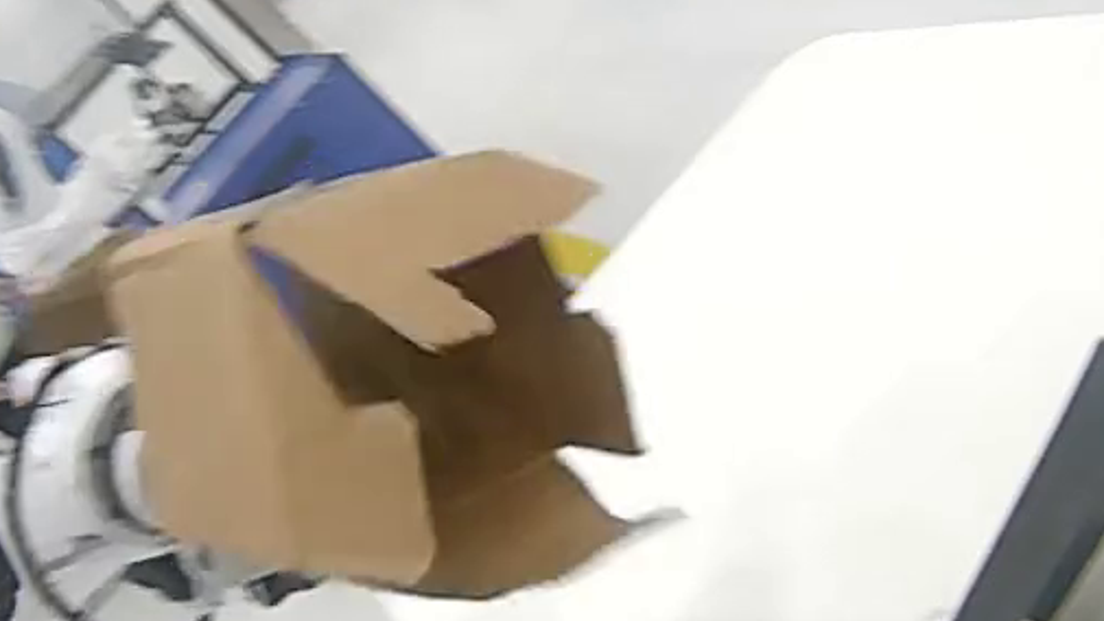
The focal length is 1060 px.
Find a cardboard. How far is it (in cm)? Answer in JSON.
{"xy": [267, 335], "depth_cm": 22.0}
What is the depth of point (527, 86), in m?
3.655
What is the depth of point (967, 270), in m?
0.587
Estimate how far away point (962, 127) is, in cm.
67.9
